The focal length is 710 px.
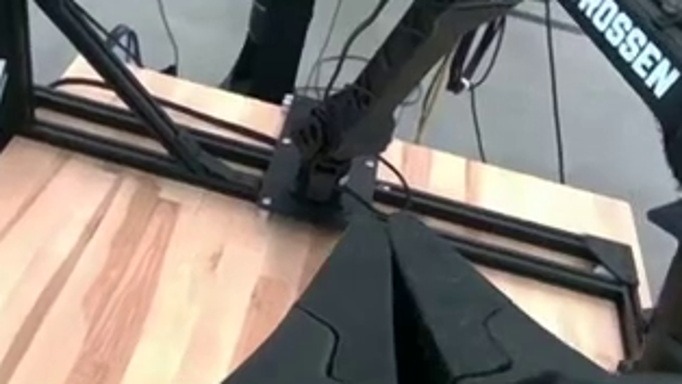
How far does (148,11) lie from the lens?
2467 millimetres

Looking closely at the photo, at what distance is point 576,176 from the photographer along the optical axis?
7.917ft

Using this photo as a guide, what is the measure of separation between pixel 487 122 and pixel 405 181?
5.664 feet

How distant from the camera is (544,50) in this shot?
2972mm

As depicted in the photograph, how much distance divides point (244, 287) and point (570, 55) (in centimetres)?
260.2

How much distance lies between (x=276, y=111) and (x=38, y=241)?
0.358 meters

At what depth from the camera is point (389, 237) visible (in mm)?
97

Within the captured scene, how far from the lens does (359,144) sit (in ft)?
2.392

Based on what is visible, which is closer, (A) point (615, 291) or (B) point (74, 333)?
(B) point (74, 333)

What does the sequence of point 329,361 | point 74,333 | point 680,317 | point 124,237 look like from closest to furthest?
point 329,361, point 680,317, point 74,333, point 124,237

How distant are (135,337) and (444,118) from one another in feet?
6.281

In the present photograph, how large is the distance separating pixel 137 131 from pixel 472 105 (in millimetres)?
1848

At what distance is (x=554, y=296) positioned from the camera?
0.828 meters

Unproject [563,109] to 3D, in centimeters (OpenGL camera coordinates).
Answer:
(84.3, 31.8, -269.4)

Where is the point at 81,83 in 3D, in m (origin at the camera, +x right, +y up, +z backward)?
(-0.335, 0.140, -0.881)

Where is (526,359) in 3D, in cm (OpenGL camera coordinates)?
(1.7, -1.5, -6.6)

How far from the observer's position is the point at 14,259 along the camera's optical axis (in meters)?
0.699

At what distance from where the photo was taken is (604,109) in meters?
2.759

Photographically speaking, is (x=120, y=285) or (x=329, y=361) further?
(x=120, y=285)

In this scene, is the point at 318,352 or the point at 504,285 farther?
the point at 504,285

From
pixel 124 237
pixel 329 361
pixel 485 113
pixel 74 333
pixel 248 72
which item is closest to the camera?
pixel 329 361

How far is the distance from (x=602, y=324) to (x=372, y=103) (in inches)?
14.78

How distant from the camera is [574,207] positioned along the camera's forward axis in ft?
3.077
